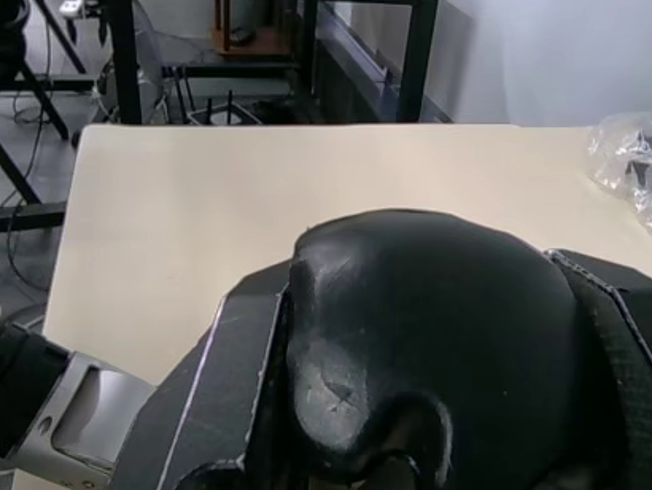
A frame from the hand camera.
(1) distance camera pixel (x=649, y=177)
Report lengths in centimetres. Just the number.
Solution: 72.4
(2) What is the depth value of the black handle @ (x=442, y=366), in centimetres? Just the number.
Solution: 6.4
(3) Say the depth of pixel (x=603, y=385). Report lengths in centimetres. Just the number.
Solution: 6.8
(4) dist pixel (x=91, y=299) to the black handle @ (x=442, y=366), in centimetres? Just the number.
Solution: 51.5
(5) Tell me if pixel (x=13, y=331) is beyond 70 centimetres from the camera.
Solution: no
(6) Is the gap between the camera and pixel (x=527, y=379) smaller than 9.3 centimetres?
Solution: yes
